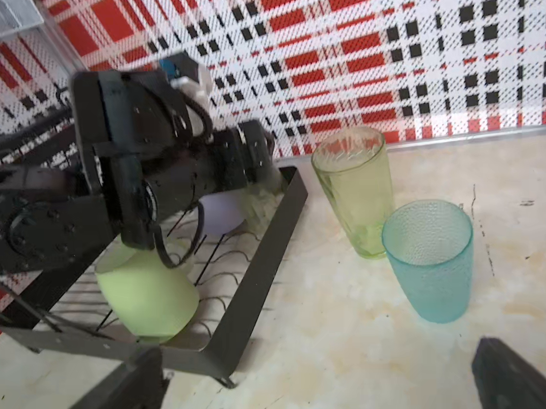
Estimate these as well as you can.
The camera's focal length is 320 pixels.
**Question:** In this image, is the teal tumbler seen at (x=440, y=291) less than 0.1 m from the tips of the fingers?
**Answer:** no

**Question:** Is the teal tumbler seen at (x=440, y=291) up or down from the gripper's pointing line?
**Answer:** down

